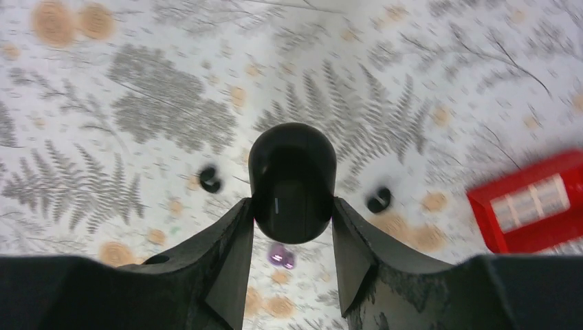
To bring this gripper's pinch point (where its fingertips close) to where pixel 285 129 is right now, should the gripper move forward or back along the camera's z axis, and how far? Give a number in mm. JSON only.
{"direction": "back", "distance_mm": 20}

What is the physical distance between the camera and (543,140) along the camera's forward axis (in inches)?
10.33

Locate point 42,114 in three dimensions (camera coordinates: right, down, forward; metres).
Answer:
(-0.248, -0.053, 0.290)

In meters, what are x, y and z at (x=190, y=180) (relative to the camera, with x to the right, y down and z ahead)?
(-0.104, 0.012, 0.296)

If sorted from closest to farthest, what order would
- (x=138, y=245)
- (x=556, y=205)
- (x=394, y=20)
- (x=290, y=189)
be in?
(x=290, y=189) < (x=394, y=20) < (x=556, y=205) < (x=138, y=245)

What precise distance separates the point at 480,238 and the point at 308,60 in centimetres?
23.8

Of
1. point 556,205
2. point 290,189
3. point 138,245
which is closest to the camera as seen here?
point 290,189

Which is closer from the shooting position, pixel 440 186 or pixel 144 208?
pixel 440 186

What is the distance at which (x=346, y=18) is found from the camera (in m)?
0.249

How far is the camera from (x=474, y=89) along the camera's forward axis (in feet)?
0.839

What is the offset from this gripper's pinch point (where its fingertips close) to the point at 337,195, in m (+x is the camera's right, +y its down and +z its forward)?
(0.042, 0.008, 0.140)

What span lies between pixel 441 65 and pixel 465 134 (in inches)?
2.58

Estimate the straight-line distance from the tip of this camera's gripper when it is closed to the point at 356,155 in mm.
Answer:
145

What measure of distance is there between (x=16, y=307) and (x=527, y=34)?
330mm

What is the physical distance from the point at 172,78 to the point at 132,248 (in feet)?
0.618

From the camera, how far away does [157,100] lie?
0.278 m

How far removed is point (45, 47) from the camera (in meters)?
0.273

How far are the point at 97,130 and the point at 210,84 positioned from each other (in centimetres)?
12.4

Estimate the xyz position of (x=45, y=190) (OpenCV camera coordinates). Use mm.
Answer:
(-263, 23, 311)

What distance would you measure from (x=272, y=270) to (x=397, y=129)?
0.191 meters

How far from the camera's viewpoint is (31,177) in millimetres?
308

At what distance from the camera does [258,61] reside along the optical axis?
26.3cm

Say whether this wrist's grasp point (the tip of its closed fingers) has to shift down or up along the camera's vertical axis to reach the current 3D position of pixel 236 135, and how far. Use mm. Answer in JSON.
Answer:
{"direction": "up", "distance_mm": 50}

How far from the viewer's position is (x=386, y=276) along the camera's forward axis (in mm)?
62

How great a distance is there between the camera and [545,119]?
0.258 m

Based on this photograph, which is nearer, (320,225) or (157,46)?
(320,225)

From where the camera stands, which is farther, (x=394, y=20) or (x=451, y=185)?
(x=451, y=185)
